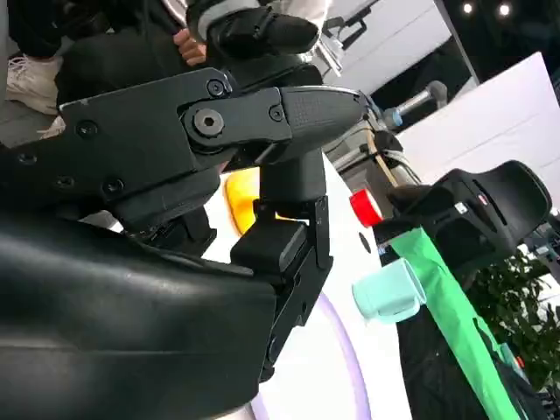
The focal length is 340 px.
Need depth of the spot at pixel (18, 69) from the camera. Report lengths in cm. Round it.

81

